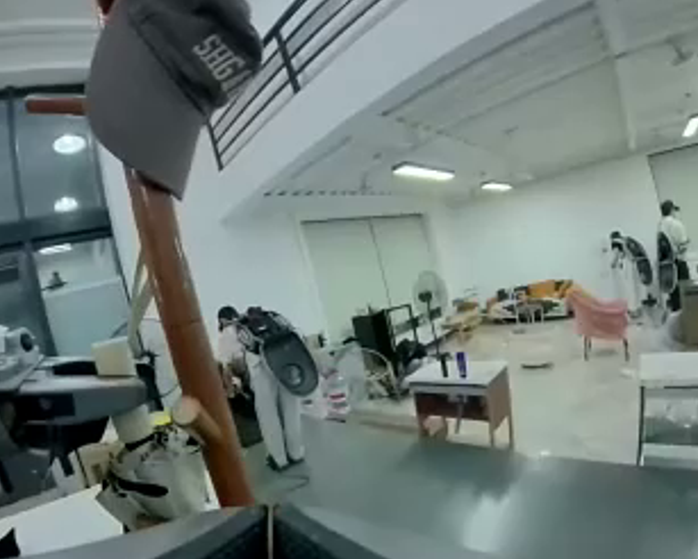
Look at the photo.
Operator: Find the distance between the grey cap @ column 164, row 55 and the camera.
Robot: 0.21 meters
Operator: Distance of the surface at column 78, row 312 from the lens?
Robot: 2.81 meters
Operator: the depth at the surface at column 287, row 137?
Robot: 2.86 meters
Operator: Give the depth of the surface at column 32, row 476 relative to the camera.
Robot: 0.18 meters
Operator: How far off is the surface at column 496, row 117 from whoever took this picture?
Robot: 3.44 meters
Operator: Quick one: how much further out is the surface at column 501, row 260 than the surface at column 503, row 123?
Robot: 3.56 meters
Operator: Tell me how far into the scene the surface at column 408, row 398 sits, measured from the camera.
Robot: 3.81 meters
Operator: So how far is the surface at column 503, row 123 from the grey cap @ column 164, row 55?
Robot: 4.20 meters
